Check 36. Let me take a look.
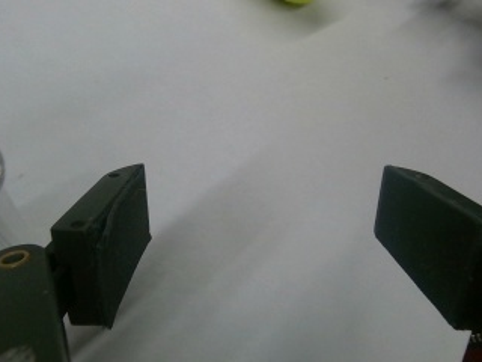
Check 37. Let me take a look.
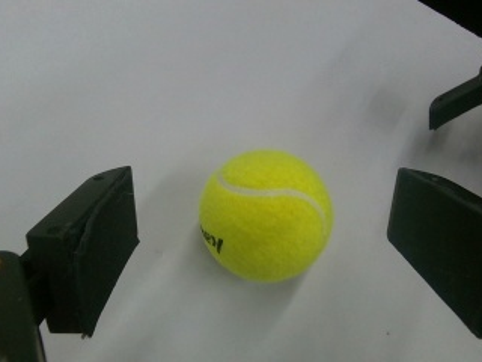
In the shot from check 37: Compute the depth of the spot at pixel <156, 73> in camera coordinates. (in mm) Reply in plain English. The camera depth at the spot at pixel <156, 73> is 236mm.
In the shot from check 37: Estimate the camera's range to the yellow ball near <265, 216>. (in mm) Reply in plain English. Seen from the camera, the yellow ball near <265, 216> lies at a depth of 136mm.
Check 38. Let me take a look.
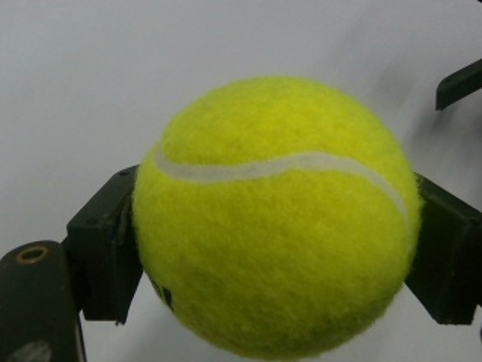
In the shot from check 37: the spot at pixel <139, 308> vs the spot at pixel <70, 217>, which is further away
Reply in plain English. When the spot at pixel <139, 308> and the spot at pixel <70, 217> are compared by camera distance, the farther is the spot at pixel <139, 308>.
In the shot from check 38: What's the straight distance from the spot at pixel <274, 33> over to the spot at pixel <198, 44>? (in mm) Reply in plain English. Straight-line distance, the spot at pixel <274, 33> to the spot at pixel <198, 44>: 68mm.
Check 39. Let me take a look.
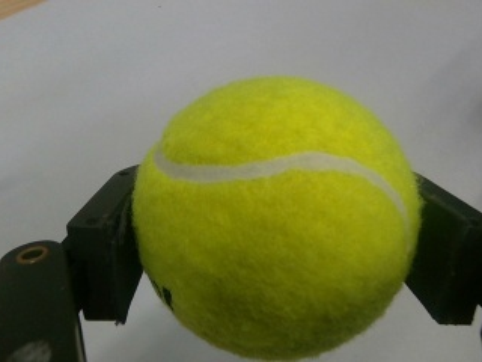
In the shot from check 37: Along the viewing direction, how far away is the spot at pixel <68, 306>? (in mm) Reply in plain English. The camera is separated from the spot at pixel <68, 306> by 68mm.
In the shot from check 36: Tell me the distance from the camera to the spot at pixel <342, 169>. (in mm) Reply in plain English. Looking through the camera, the spot at pixel <342, 169> is about 181mm away.
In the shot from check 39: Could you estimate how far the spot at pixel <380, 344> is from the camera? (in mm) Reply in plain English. The distance from the camera to the spot at pixel <380, 344> is 214mm.
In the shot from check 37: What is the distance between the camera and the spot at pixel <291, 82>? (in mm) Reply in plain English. The camera sees the spot at pixel <291, 82> at a depth of 268mm.
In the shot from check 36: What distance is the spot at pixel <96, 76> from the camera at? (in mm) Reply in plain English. The spot at pixel <96, 76> has a depth from the camera of 158mm.
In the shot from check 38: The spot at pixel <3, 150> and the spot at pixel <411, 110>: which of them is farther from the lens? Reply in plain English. Comparing the spot at pixel <3, 150> with the spot at pixel <411, 110>, the object at greater depth is the spot at pixel <411, 110>.
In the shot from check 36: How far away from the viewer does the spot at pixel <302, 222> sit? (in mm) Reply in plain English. Relative to the camera, the spot at pixel <302, 222> sits at a depth of 156mm.
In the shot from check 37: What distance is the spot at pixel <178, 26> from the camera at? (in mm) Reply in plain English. The picture puts the spot at pixel <178, 26> at a depth of 263mm.
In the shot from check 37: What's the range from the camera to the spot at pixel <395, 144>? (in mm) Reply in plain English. The spot at pixel <395, 144> is at a depth of 266mm.
